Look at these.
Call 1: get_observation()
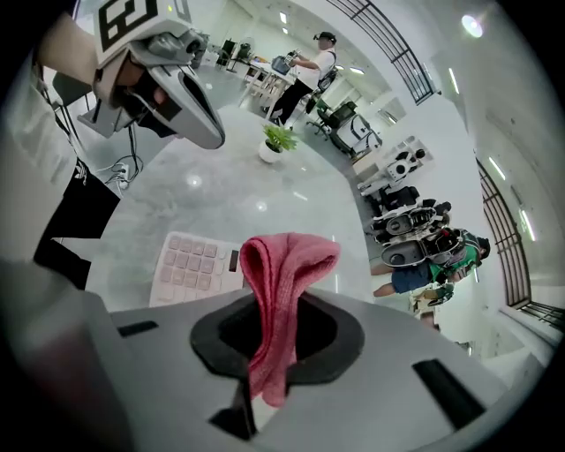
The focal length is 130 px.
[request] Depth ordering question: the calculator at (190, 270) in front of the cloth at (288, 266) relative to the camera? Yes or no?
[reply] no
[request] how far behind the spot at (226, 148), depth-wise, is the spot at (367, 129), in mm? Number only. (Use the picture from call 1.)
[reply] 2452
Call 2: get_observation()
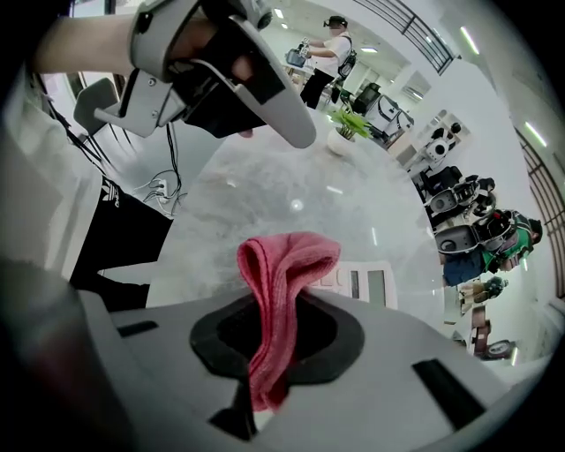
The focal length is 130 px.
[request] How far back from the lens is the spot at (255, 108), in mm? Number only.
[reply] 70
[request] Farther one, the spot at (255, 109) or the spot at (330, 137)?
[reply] spot at (330, 137)
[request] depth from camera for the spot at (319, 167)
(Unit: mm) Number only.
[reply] 227
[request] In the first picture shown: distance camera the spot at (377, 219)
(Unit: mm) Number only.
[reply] 2574
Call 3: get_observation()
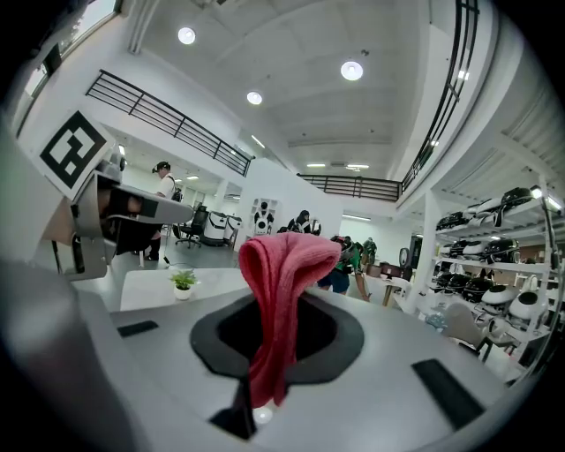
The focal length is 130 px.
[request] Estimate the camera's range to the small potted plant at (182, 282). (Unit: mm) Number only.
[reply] 360
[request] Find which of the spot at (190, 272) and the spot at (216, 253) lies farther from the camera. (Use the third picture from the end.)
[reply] spot at (216, 253)
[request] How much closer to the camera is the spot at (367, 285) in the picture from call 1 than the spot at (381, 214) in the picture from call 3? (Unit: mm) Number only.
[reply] 3664
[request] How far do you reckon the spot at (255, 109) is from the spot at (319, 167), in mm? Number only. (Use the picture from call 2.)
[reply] 179
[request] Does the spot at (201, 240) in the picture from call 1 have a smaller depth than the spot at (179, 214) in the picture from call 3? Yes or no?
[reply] no
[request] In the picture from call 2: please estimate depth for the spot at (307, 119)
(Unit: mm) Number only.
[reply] 80
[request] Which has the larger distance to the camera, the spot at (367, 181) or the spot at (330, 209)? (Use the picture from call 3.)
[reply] spot at (367, 181)
